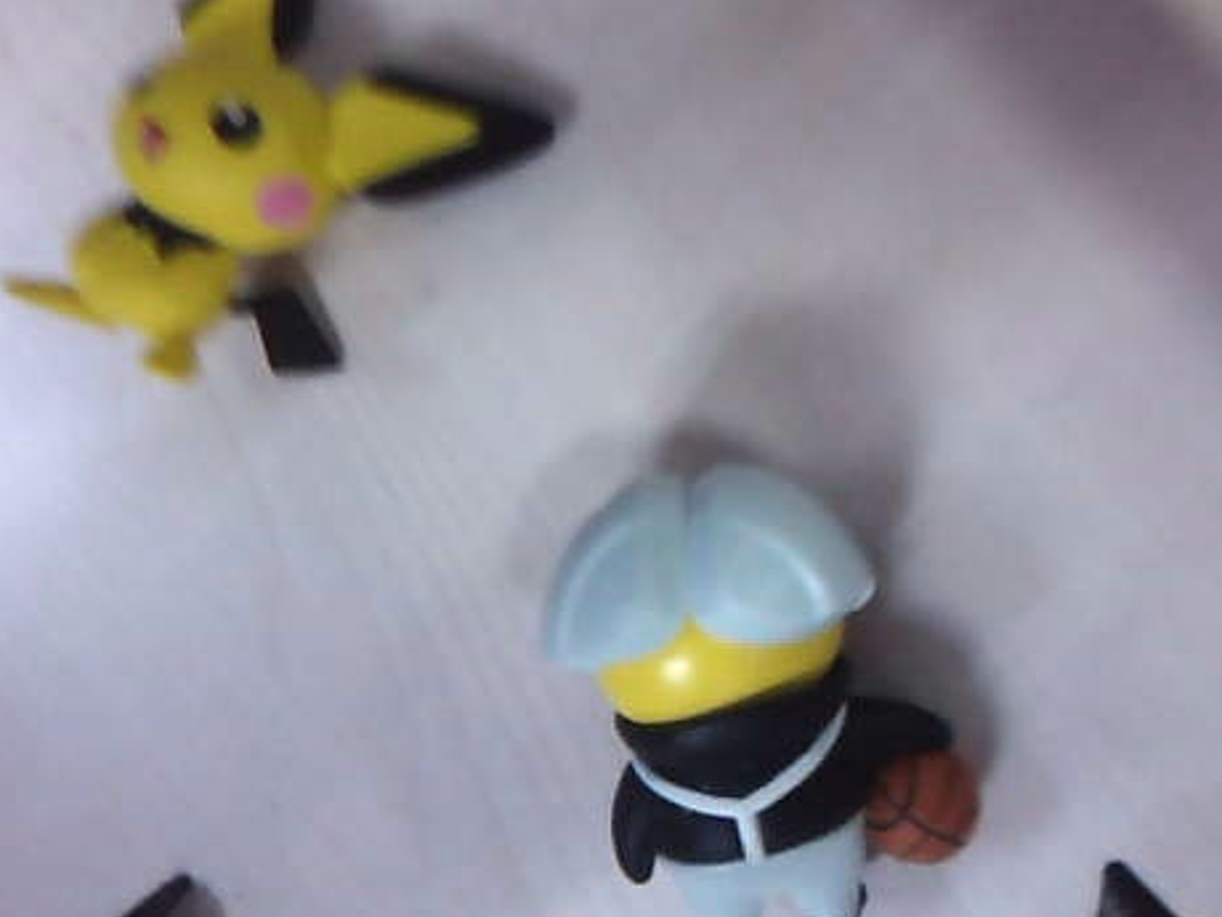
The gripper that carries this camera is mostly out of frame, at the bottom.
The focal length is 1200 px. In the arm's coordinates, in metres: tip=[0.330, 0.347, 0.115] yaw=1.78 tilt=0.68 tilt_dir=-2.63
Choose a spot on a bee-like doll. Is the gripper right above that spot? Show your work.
Bee-like doll: at (734, 700)
Going straight down, the gripper lands at: (802, 770)
Gap right in the picture ≈ -0.008 m
Gap up in the picture ≈ 0.009 m
Picture right, in the arm's axes = (cos(yaw), sin(yaw)) = (cos(1.78), sin(1.78)) = (-0.208, 0.978)
Picture up, in the arm's axes = (-sin(yaw), cos(yaw)) = (-0.978, -0.208)
Move = gap right · picture right + gap up · picture up = -0.008 · (-0.208, 0.978) + 0.009 · (-0.978, -0.208) = (-0.007, -0.010) m
Goal = tip + move = (0.330, 0.347) + (-0.007, -0.010) = (0.323, 0.337) m
Length of the move = √((-0.007)² + (-0.010)²) = 0.012 m
Lined up (within 0.02 m)? 0.012 < 0.02, so yes
